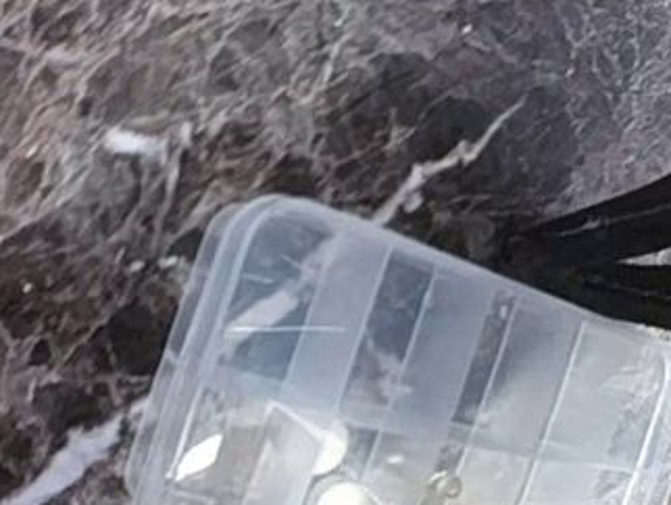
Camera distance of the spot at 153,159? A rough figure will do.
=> About 120 mm from the camera.
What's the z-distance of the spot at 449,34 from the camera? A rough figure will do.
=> 146 mm or so.
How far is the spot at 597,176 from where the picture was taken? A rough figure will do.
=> I'd estimate 171 mm.
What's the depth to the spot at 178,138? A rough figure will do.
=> Close to 122 mm.
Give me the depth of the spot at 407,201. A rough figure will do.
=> Close to 145 mm.
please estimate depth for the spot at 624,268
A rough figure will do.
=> About 153 mm.
